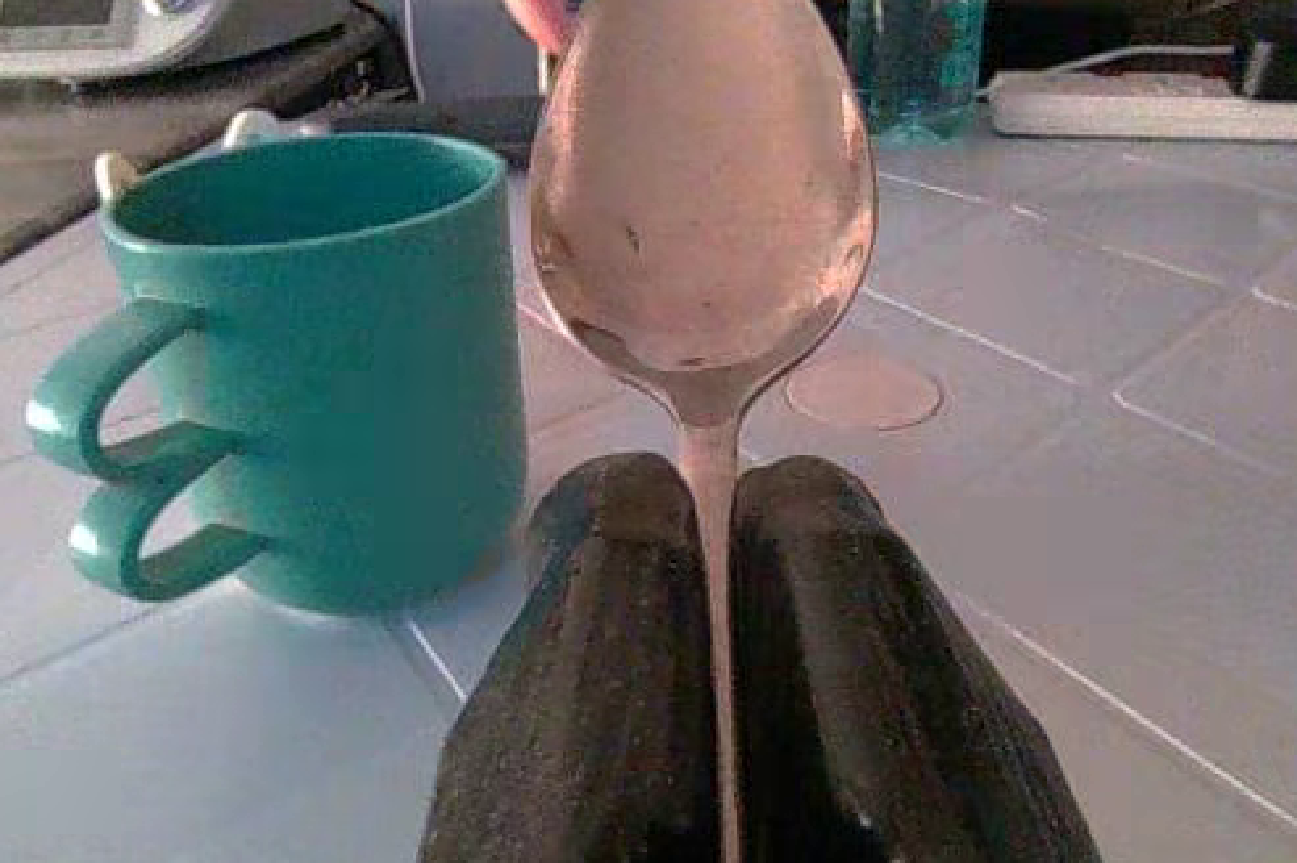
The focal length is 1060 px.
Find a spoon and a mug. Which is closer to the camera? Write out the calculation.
Spoon: pixel (706, 167), depth ≈ 12.4 cm
Mug: pixel (322, 361), depth ≈ 18.8 cm
Compare the depths: 12.4 < 18.8
Answer: spoon
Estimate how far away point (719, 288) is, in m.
0.123
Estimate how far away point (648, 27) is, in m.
0.126
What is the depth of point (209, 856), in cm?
18.5
